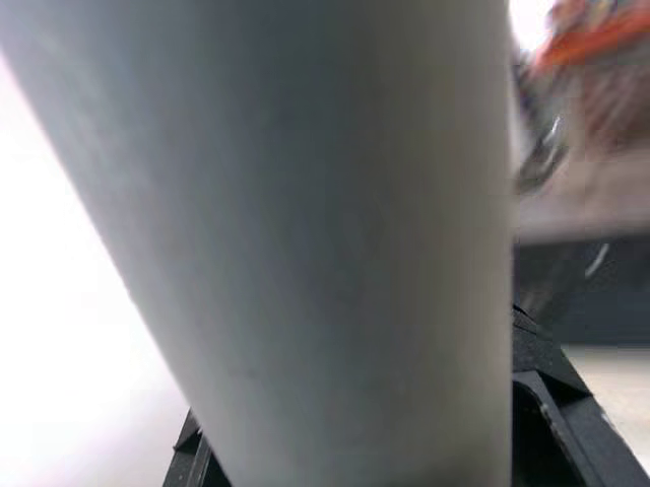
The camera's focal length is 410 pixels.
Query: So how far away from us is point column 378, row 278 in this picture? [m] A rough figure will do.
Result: Approx. 0.06 m.
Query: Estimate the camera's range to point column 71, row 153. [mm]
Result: Approx. 66 mm.
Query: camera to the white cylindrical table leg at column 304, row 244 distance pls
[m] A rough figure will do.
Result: Approx. 0.06 m.
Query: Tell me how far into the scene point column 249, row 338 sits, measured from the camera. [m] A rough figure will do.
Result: Approx. 0.06 m.
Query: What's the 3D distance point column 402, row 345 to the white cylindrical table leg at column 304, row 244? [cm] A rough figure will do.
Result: Approx. 2 cm.
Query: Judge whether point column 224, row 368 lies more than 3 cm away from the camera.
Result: Yes.
